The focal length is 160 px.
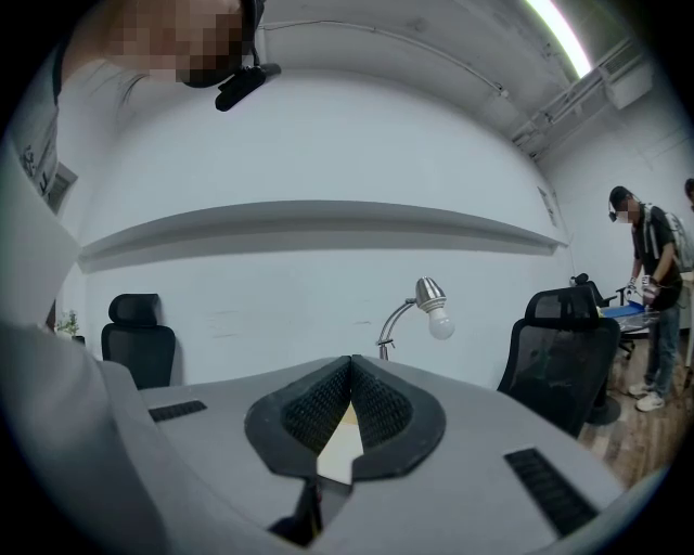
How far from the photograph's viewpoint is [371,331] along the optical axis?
29.23 inches

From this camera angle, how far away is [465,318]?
0.853 meters

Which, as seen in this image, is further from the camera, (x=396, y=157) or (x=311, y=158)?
(x=396, y=157)

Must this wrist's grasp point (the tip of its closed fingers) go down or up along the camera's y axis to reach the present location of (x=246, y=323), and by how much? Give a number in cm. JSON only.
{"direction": "down", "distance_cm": 15.7}

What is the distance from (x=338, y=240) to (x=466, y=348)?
3.222ft

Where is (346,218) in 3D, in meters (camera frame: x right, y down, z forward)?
(-0.009, -0.293, 0.797)

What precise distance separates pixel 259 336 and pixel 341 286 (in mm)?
432

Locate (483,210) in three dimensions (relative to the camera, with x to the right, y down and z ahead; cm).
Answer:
(84.8, -41.5, 82.0)

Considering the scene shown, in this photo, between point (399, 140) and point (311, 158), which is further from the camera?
point (399, 140)

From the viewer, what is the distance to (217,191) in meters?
0.556

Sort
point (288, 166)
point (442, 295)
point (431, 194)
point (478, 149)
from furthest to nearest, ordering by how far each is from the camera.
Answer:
point (478, 149)
point (431, 194)
point (288, 166)
point (442, 295)

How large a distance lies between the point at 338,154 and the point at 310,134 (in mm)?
210

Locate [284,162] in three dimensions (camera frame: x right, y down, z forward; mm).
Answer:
(-291, -525, 634)

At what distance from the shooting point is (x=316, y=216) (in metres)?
0.753

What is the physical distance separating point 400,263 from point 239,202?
0.802 meters

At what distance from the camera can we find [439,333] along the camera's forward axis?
0.925ft

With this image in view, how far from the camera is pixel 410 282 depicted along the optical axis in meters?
0.821

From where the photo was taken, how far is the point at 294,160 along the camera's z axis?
64.3 centimetres

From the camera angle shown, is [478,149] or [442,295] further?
[478,149]

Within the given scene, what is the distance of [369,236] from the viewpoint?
819 millimetres

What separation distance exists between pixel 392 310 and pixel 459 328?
0.463 meters

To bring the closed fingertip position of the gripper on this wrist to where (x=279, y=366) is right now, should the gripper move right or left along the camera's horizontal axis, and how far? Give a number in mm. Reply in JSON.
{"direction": "left", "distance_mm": 300}

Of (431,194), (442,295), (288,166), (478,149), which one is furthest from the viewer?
(478,149)

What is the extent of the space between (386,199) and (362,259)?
0.981ft

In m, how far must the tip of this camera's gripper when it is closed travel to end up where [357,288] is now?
0.659

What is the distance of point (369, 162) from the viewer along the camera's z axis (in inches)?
28.11

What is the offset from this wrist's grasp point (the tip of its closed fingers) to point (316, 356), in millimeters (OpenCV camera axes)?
(-136, 301, 575)
